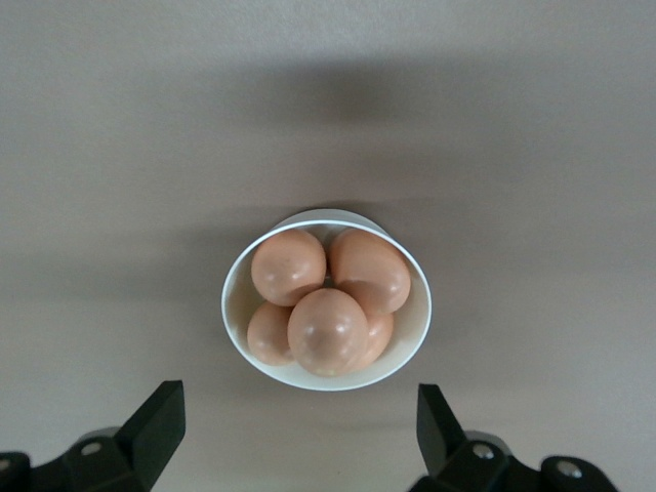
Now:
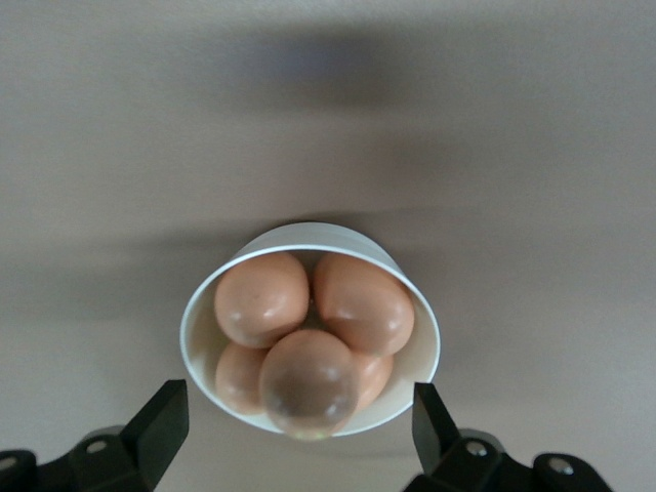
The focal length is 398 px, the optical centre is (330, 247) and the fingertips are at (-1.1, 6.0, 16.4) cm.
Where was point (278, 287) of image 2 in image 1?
[303, 255]
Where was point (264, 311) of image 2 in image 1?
[293, 273]
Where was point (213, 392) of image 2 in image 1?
[245, 348]
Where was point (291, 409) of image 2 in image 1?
[313, 349]
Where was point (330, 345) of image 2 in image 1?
[344, 300]
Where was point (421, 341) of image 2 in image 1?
[416, 308]
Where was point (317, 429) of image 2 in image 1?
[332, 367]
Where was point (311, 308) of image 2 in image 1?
[327, 276]
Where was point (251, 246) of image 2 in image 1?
[280, 225]
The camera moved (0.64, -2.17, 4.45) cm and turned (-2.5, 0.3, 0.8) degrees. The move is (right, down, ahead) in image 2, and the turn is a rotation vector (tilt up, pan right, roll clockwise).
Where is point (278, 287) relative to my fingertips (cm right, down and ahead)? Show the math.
In image 1: (303, 255)
Lens distortion: small
Without the rotation = (303, 255) rotated by (2.5, -0.3, -0.8) degrees = (301, 238)
Parallax in y = 238 - 287 = -49 px
Pixels from centre = 238 - 247 = -9 px
Depth = (focal length * move down - pixels from centre * move ahead) / parallax = (398 * (-2.17) - (-9) * 4.45) / (-49) = (-863.66 - (-40.05)) / (-49) = -823.61 / (-49) = 16.8 cm
Right of the camera = (x - centre x) * depth / focal length = (278 - 330) * 16.8 / 398 = -2.2 cm
Down from the camera = (y - centre y) * depth / focal length = (287 - 247) * 16.8 / 398 = 1.7 cm
From the fingertips = (right, down, depth) - fingertips = (-2.2, 1.7, 16.8) - (-1.1, 6.0, 16.4) = (-1.1, -4.3, 0.4) cm
If I closed now, would that point be between the fingertips? no
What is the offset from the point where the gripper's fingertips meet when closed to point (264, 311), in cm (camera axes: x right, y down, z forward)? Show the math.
In image 1: (293, 273)
Lens distortion: small
Without the rotation = (293, 273) rotated by (2.5, -0.3, -0.8) degrees = (291, 256)
Parallax in y = 256 - 311 = -55 px
Pixels from centre = 256 - 247 = 9 px
Depth = (focal length * move down - pixels from centre * move ahead) / parallax = (398 * (-2.17) - 9 * 4.45) / (-55) = (-863.66 - 40.05) / (-55) = -903.71 / (-55) = 16.4 cm
Right of the camera = (x - centre x) * depth / focal length = (264 - 330) * 16.4 / 398 = -2.7 cm
Down from the camera = (y - centre y) * depth / focal length = (311 - 247) * 16.4 / 398 = 2.6 cm
From the fingertips = (right, down, depth) - fingertips = (-2.7, 2.6, 16.4) - (-1.1, 6.0, 16.4) = (-1.6, -3.4, 0.0) cm
If I closed now, would that point be between the fingertips? no
